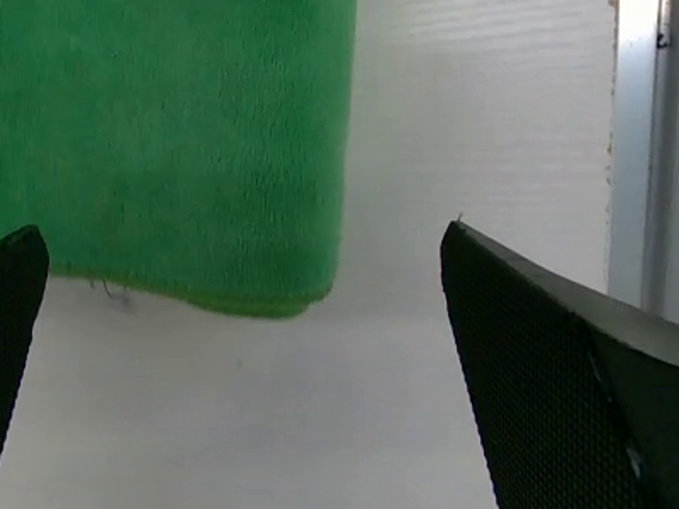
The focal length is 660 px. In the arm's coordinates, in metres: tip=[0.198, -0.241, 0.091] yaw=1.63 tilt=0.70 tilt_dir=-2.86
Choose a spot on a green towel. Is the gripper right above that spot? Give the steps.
Green towel: at (124, 21)
Going straight down, the gripper lands at: (264, 191)
Error right in the picture ≈ -0.040 m
Error up in the picture ≈ 0.048 m
Picture right, in the arm's axes = (cos(yaw), sin(yaw)) = (cos(1.63), sin(1.63)) = (-0.059, 0.998)
Picture up, in the arm's axes = (-sin(yaw), cos(yaw)) = (-0.998, -0.059)
Move = error right · picture right + error up · picture up = -0.040 · (-0.059, 0.998) + 0.048 · (-0.998, -0.059) = (-0.046, -0.043) m
Target = tip + move = (0.198, -0.241) + (-0.046, -0.043) = (0.152, -0.284) m
Length of the move = √((-0.046)² + (-0.043)²) = 0.063 m
Lined up (within 0.02 m)? 0.063 ≥ 0.02, so no
